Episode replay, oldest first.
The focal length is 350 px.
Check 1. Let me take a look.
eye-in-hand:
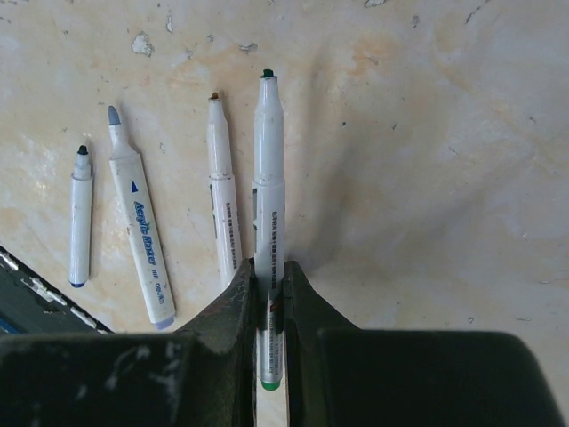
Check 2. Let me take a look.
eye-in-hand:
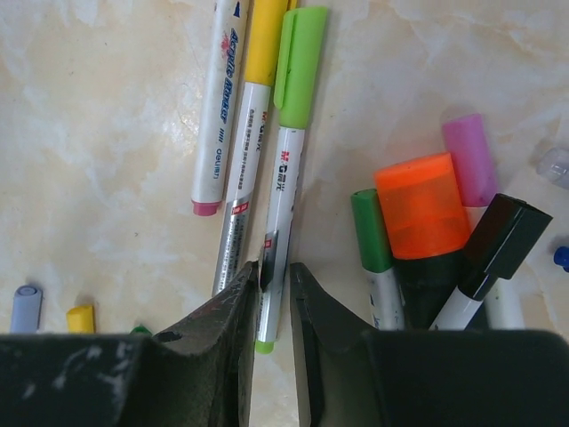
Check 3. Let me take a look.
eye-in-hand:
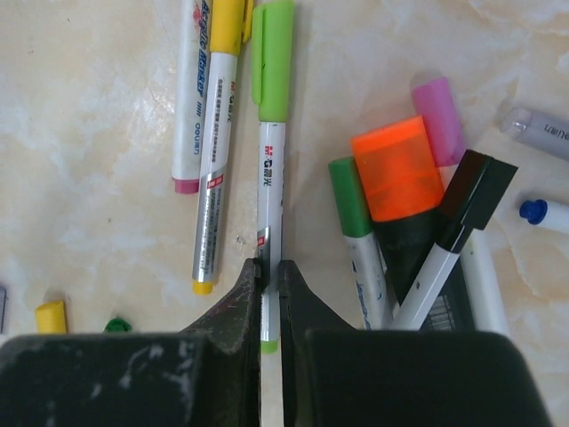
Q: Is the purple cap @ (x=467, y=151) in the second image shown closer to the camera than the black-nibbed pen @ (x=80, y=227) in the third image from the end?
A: Yes
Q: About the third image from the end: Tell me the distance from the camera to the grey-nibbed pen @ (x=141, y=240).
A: 160 millimeters
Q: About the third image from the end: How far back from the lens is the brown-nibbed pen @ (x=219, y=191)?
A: 137 millimeters
